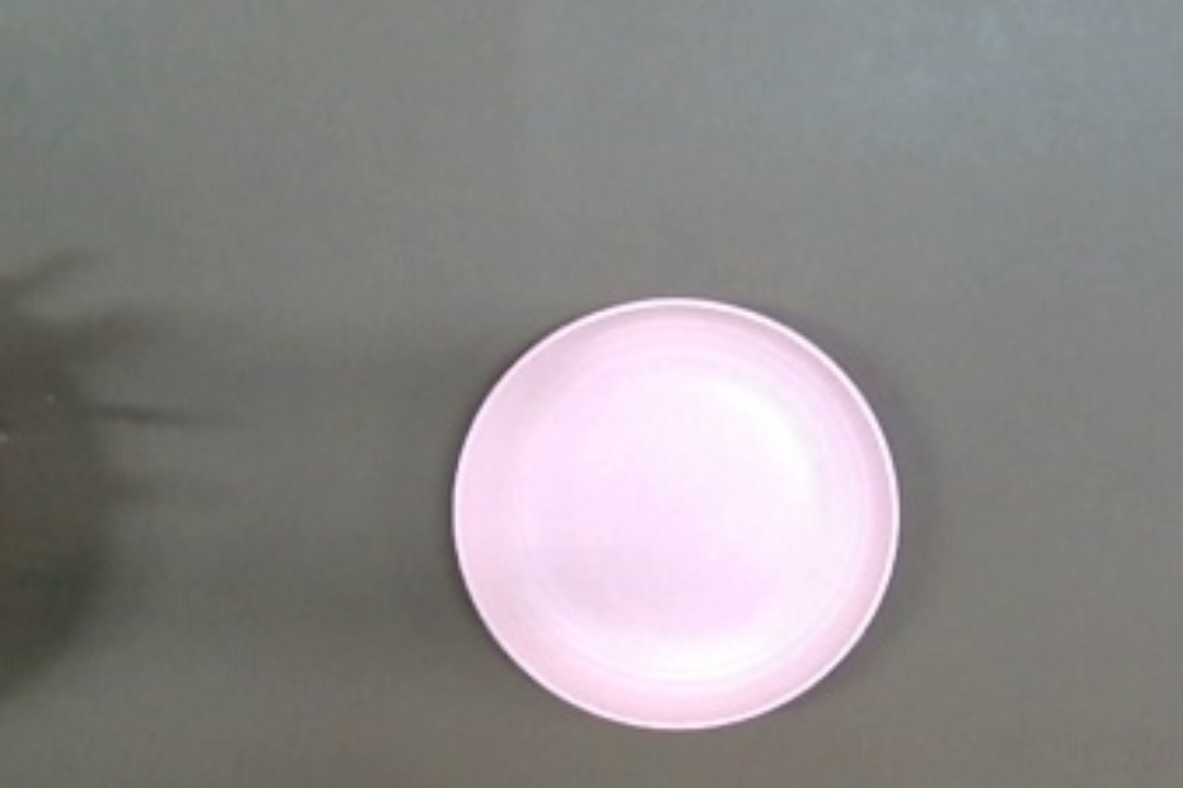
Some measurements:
I'm wondering whether the pink plate is less wide than 80mm. Format: JSON
Answer: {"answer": false}
